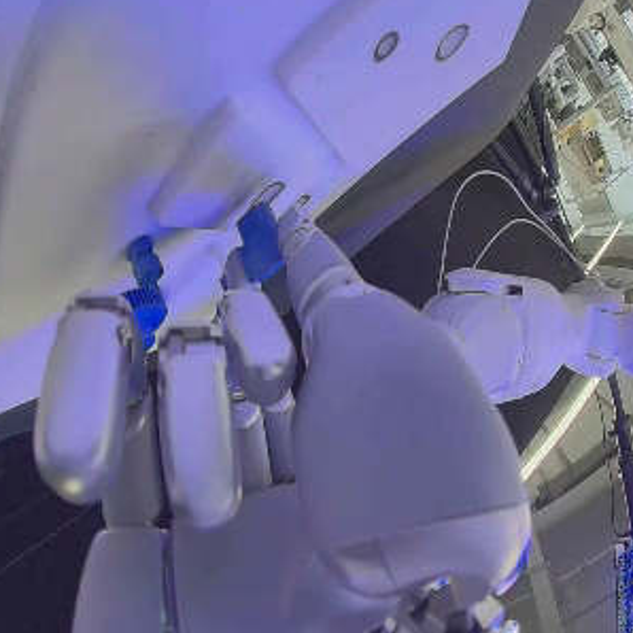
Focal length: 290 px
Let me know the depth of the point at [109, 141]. 6.5 cm.
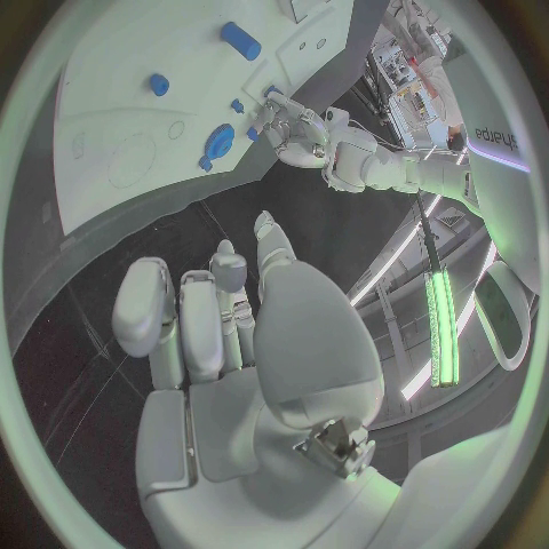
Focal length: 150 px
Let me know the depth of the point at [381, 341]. 217.3 cm.
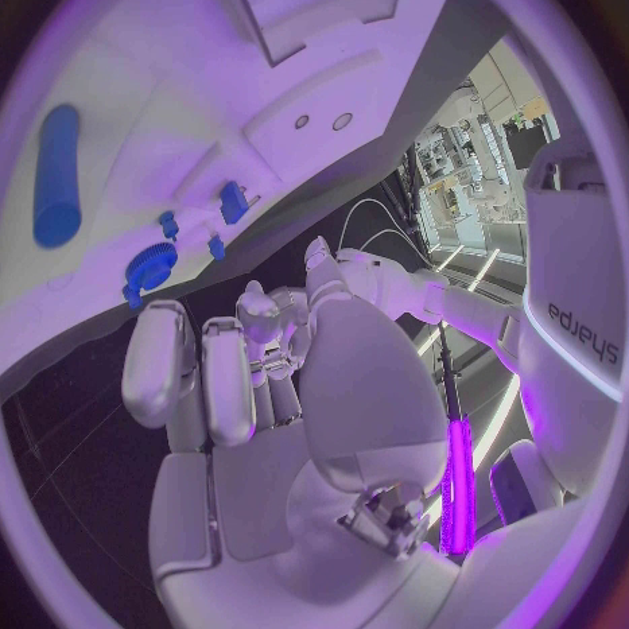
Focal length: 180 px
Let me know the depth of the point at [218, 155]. 10.1 cm.
